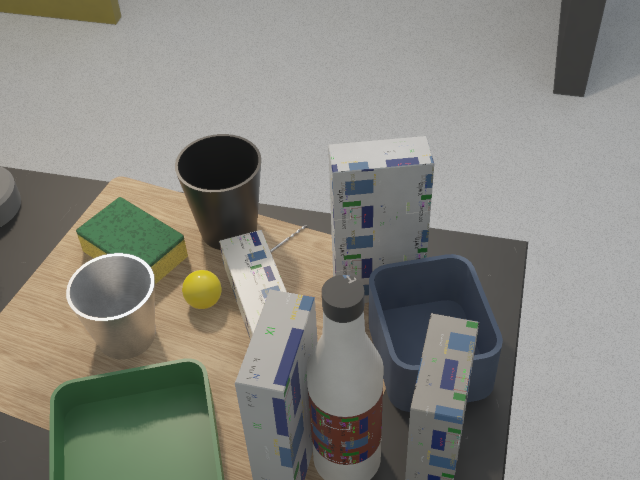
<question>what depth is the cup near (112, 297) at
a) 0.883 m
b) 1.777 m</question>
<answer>a</answer>
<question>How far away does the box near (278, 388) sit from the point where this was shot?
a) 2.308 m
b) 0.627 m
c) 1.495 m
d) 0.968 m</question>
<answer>b</answer>
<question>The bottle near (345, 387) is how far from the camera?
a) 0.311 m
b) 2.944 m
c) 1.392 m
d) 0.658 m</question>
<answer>d</answer>
